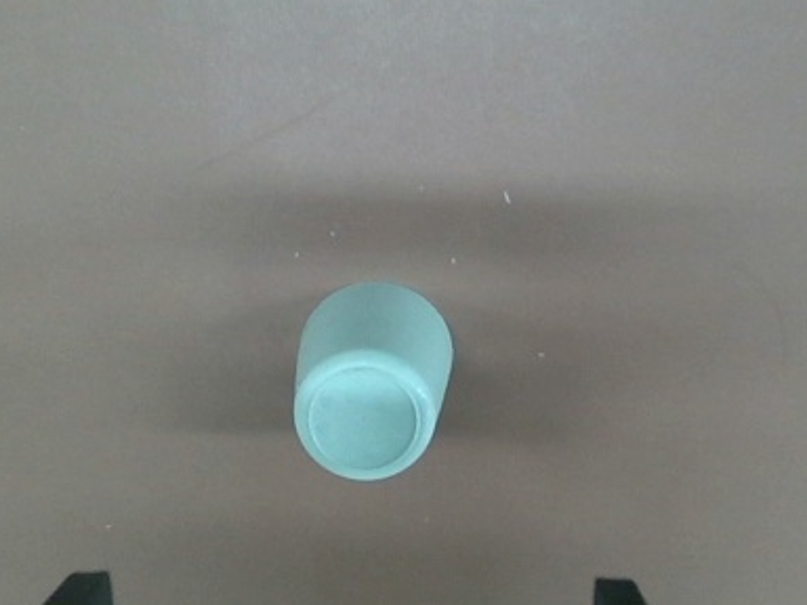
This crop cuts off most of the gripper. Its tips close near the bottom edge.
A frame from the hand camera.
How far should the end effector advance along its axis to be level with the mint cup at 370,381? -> 157 mm in the pointing direction.
